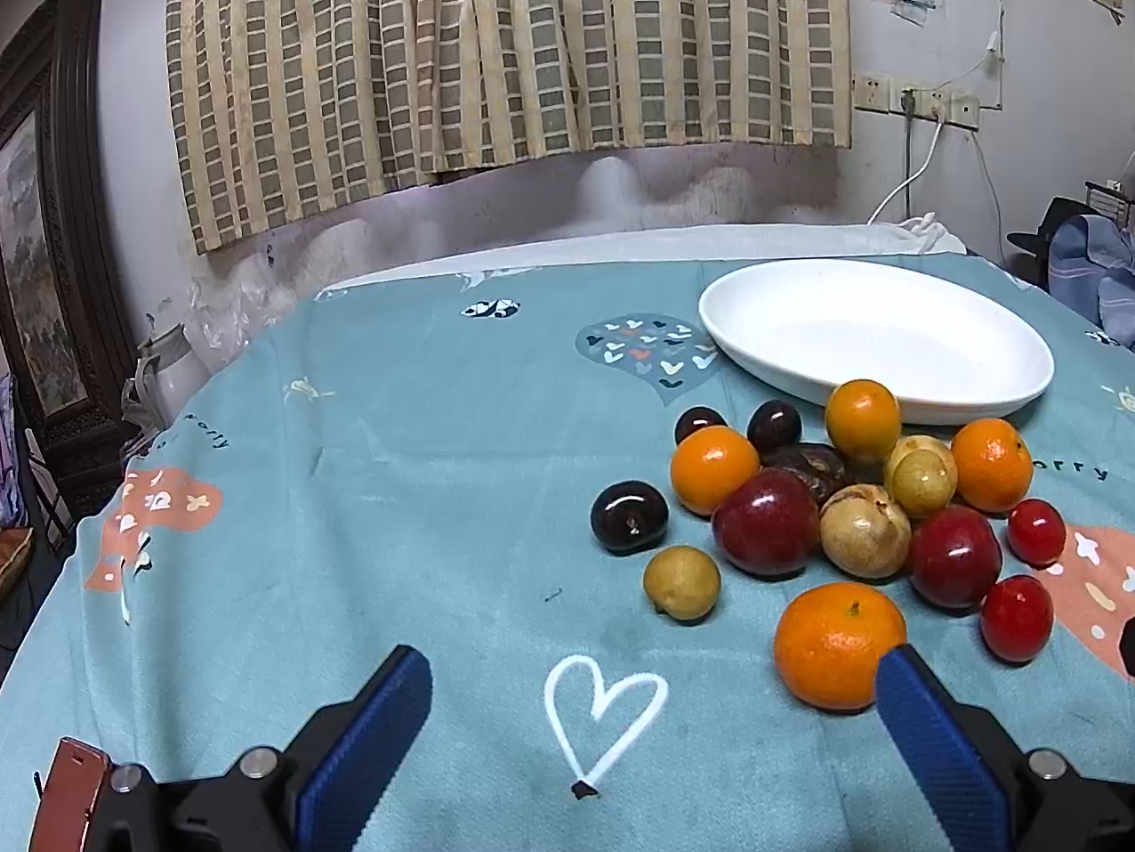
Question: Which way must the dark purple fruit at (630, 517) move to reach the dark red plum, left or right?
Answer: right

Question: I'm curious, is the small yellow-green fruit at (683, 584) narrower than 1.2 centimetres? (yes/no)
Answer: no

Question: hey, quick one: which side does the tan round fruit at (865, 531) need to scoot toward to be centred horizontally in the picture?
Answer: left

